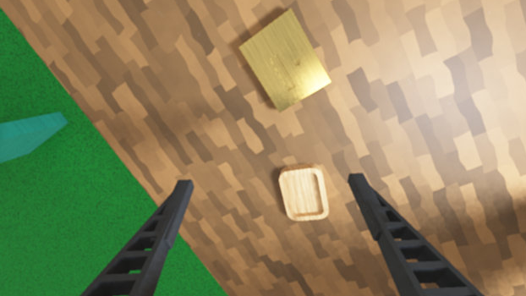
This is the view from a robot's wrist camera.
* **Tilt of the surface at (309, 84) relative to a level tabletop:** 0°
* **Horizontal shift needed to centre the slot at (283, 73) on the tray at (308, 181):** 16 cm
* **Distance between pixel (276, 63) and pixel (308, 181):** 16 cm
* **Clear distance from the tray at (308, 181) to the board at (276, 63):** 8 cm
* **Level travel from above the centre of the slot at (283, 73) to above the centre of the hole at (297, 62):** 2 cm
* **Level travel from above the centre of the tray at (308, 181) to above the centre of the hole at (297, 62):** 17 cm
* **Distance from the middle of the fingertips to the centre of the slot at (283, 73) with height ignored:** 6 cm
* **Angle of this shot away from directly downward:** 24°
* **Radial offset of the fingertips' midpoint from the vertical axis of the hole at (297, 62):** 7 cm
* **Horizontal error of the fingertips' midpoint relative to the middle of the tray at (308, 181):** 10 cm
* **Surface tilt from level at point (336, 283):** 0°
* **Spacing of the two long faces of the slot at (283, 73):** 1 cm
